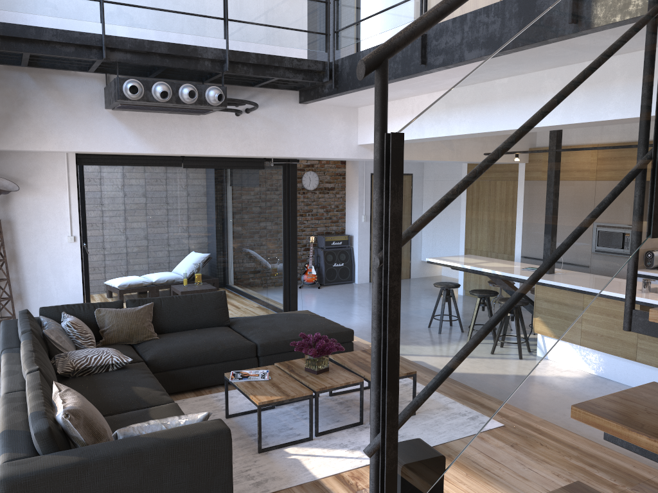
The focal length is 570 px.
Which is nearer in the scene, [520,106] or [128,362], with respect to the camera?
[520,106]

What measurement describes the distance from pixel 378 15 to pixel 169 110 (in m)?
2.20

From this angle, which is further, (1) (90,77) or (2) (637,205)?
(1) (90,77)

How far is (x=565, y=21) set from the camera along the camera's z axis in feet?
3.86

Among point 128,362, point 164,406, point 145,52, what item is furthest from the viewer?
point 145,52

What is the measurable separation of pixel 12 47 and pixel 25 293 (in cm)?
244

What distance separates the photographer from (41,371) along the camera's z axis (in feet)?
10.9

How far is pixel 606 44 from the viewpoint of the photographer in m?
1.25

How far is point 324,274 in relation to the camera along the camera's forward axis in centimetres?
1073

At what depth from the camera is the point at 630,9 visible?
4.18 feet

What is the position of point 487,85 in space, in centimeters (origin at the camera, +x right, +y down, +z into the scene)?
(30, -33, 109)

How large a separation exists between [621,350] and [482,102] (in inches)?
206

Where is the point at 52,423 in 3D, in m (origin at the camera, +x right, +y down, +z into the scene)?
(-1.27, 0.78, 2.63)

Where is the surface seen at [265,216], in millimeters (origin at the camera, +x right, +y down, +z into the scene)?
(-802, -490, 7224)

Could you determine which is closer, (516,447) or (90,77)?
(516,447)

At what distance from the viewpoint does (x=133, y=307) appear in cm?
517

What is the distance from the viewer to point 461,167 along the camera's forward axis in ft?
3.55

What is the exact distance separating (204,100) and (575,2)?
4.55m

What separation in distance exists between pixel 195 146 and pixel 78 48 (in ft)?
5.07

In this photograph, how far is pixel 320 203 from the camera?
10961mm

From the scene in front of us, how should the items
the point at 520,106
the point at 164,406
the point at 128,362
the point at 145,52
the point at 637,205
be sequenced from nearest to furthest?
the point at 520,106, the point at 637,205, the point at 164,406, the point at 128,362, the point at 145,52

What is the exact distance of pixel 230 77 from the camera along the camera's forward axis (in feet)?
19.5

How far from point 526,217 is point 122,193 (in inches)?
250
